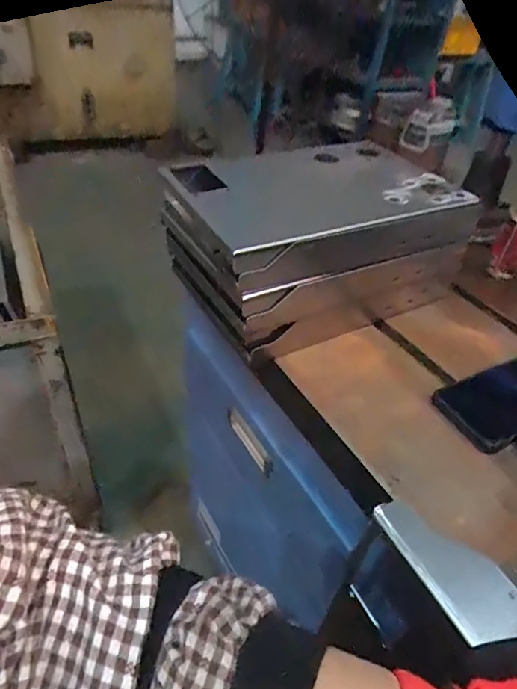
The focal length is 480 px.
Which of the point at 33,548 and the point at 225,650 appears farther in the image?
the point at 33,548

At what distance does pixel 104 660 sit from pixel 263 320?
32.3 cm

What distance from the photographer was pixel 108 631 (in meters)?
0.214

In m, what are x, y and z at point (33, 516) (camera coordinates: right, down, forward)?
(-0.126, 0.096, 0.267)

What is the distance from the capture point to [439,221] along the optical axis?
0.519 meters

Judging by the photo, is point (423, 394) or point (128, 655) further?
point (423, 394)

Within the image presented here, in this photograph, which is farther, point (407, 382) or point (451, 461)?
point (407, 382)

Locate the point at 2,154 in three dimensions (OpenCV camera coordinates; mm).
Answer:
(-757, -562, 1410)

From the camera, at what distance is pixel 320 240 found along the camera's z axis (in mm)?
456

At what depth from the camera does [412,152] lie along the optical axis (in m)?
0.693

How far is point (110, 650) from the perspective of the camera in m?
0.211

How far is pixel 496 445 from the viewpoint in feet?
1.455

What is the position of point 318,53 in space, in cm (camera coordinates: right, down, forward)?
(9.1, -44.0, 72.2)

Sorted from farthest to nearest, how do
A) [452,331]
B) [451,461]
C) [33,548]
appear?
[452,331]
[451,461]
[33,548]

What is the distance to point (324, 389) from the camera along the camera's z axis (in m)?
0.491

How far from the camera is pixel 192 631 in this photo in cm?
21.8

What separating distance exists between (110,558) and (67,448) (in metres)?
0.841

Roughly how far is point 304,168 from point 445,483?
43.0 cm

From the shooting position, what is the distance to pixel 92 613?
8.61 inches

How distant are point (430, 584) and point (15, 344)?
65.0cm

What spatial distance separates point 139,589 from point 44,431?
2.597 ft

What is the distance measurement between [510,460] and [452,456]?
5.1 centimetres

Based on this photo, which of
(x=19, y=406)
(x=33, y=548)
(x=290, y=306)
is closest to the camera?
(x=33, y=548)
